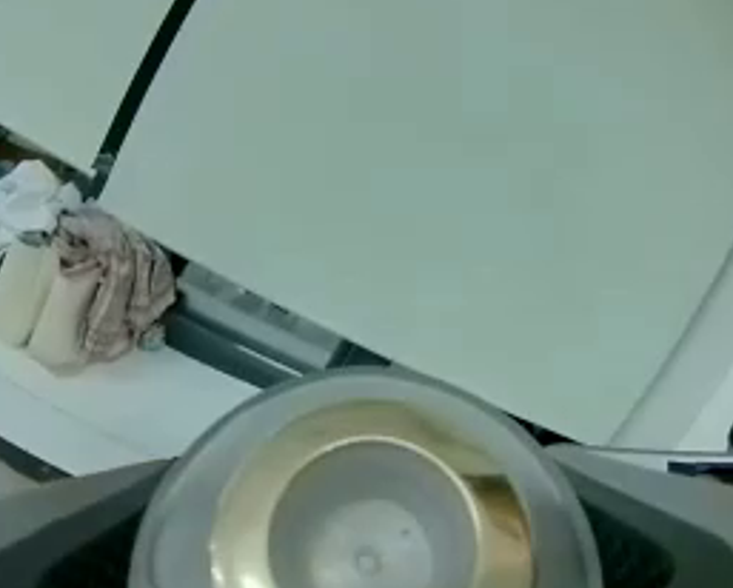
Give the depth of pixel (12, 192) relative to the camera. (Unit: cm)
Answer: 79.2 cm
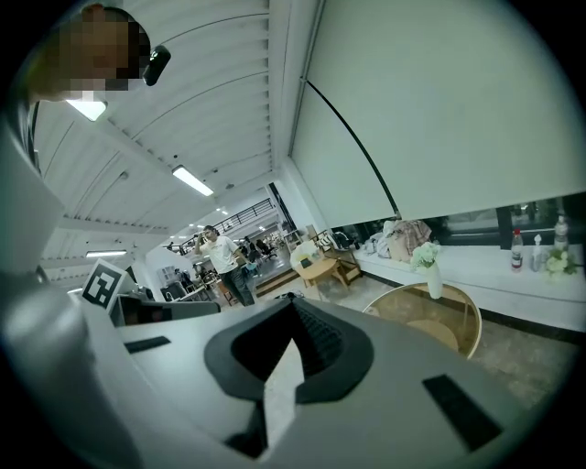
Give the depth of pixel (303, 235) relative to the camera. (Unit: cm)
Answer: 413.4 cm
